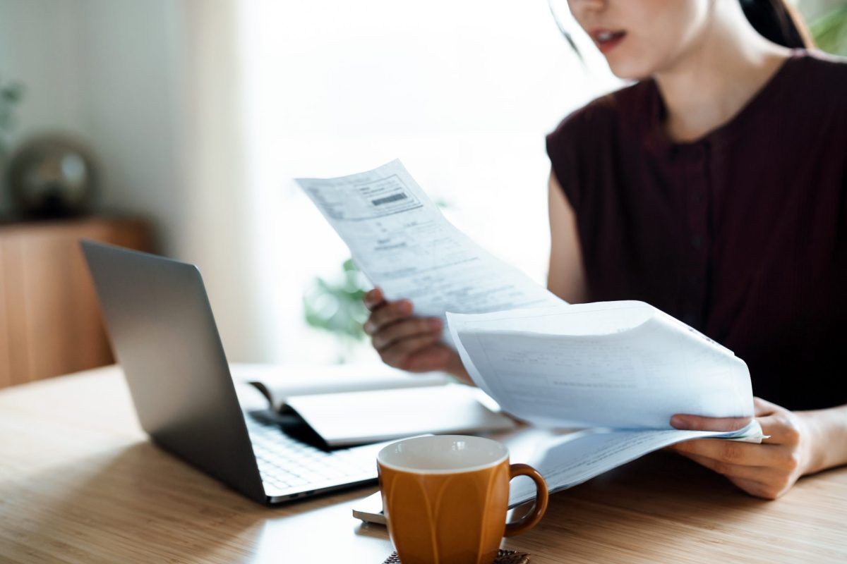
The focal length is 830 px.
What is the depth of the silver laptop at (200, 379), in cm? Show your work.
Edge pixels: (80, 242), (341, 491)
Real size ~ 34.7 cm
Size in pixels = sqrt((341 - 80)**2 + (491 - 242)**2) = 361 px
Distance = focal length * real size / size in pixels = 830 * 34.7 / 361 = 79.8 cm
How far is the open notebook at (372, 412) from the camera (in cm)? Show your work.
Edge pixels: (232, 366), (513, 426)
Real size ~ 34.1 cm
Size in pixels = sqrt((513 - 232)**2 + (426 - 366)**2) = 287 px
Distance = focal length * real size / size in pixels = 830 * 34.1 / 287 = 98.6 cm
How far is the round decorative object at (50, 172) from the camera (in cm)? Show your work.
Edge pixels: (5, 177), (96, 177)
Real size ~ 32.4 cm
Size in pixels = 96 - 5 = 91 px
Distance = focal length * real size / size in pixels = 830 * 32.4 / 91 = 295.5 cm
